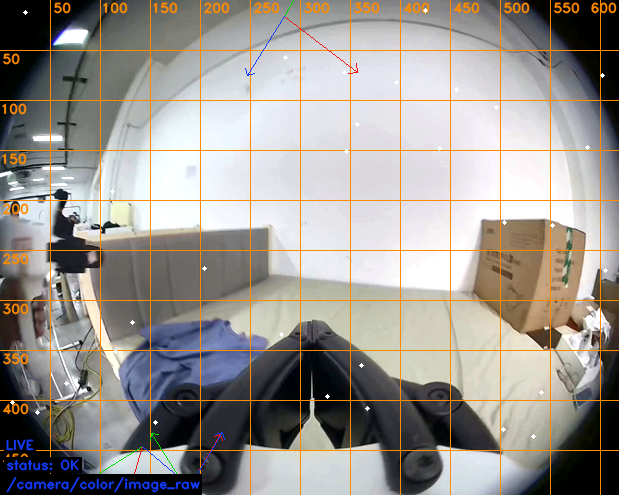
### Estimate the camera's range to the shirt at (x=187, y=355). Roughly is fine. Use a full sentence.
The distance between the lens and the shirt at (x=187, y=355) is 16in.

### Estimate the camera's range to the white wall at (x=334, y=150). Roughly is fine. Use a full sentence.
In this image, the depth of the white wall at (x=334, y=150) is roughly 45in.

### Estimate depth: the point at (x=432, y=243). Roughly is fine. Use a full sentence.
Seen from the camera, the point at (x=432, y=243) lies at a depth of 39in.

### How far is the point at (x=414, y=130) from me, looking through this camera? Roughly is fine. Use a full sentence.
The range from the camera to the point at (x=414, y=130) is 37in.

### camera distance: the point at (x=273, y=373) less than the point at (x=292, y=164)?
Yep.

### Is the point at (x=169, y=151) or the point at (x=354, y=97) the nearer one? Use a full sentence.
Comparing how far the point at (x=169, y=151) and the point at (x=354, y=97) are from the camera, the nearer is the point at (x=354, y=97).

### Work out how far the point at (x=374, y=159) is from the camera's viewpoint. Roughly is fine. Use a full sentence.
Along the camera's viewing axis, the point at (x=374, y=159) is 42in out.

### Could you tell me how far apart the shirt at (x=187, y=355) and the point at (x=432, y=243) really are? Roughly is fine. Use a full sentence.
The segment joining the shirt at (x=187, y=355) and the point at (x=432, y=243) has a length of 53in.

